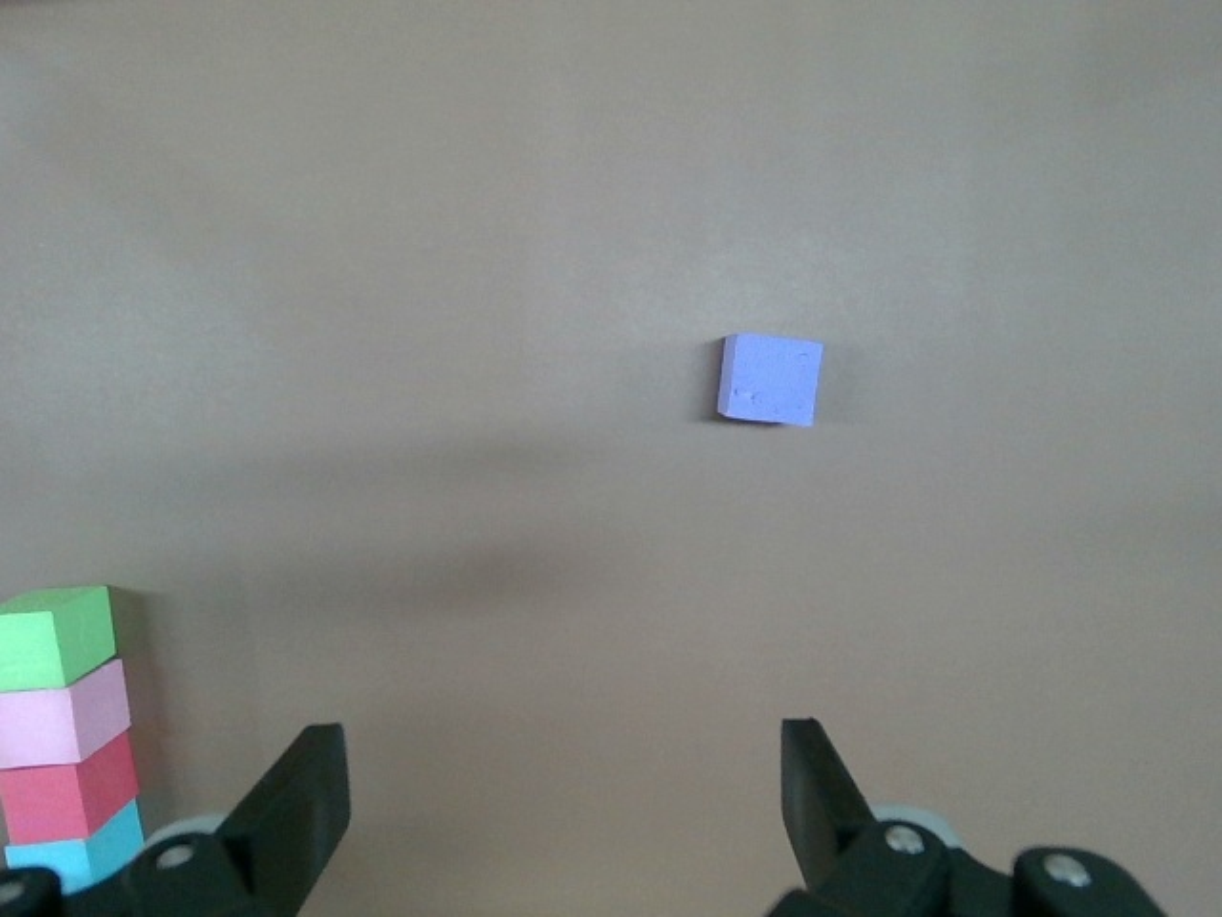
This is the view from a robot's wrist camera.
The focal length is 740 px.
### To place a cup beside the green block seen at (58, 631) on the side away from the bluish-purple foam cube seen at (770, 373), should it go right or left of the green block seen at (58, 631) in the image? Return JSON.
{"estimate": "left"}

### If the light blue block seen at (96, 858) tows the bluish-purple foam cube seen at (770, 373) behind it, which way is the pair heading in the image, left or right? Return JSON.
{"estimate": "left"}

### If the image were mistakenly rotated a full 360 degrees, which side of centre would the green block seen at (58, 631) land on, left or right? Return JSON.
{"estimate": "left"}

